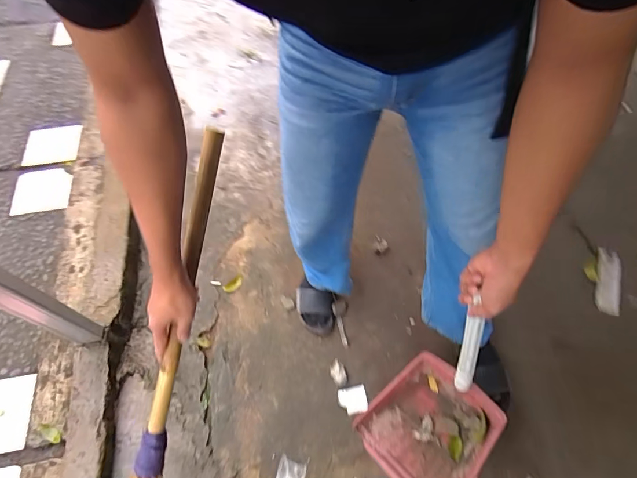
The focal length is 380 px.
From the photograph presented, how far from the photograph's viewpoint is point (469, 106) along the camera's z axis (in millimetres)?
528

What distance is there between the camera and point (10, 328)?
1183 millimetres

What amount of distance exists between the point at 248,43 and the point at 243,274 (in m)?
1.267

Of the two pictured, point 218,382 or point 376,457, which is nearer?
point 376,457

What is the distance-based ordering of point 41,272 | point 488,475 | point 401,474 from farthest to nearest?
point 41,272, point 488,475, point 401,474

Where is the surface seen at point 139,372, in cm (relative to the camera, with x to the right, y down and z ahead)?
(-52.1, 38.8, 110.1)

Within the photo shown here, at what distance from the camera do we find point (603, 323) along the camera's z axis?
117.8 centimetres

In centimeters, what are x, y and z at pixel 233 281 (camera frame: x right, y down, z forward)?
(-28.5, 14.0, 125.8)

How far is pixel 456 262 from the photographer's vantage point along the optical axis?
31.74 inches

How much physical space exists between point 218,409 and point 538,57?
107.3 centimetres

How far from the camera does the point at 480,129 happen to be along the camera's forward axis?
0.550 metres

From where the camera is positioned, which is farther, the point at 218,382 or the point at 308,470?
the point at 218,382

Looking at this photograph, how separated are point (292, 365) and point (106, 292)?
60.9 centimetres

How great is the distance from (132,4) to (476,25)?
0.413m

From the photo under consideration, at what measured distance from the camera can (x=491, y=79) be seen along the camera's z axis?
505 mm

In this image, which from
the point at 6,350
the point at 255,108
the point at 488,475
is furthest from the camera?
the point at 255,108

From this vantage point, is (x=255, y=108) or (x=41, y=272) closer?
(x=41, y=272)

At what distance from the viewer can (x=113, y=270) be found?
1.192 meters

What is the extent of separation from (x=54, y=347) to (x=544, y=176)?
4.423 feet

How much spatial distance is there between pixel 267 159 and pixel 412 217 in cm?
62.9

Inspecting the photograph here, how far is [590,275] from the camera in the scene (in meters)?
1.253

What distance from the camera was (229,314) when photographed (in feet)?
3.935

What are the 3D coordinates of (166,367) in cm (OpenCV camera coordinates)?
(-25.0, 21.1, 62.1)
